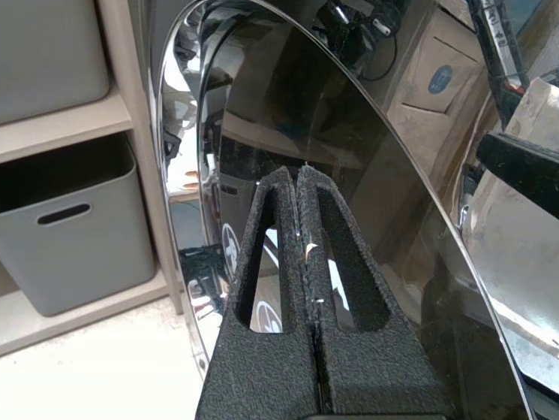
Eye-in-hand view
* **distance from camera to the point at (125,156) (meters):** 0.800
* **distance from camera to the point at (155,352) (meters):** 0.894
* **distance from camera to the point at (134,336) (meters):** 0.913
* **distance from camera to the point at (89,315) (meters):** 0.906
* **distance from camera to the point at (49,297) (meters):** 0.846
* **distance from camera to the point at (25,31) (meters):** 0.568
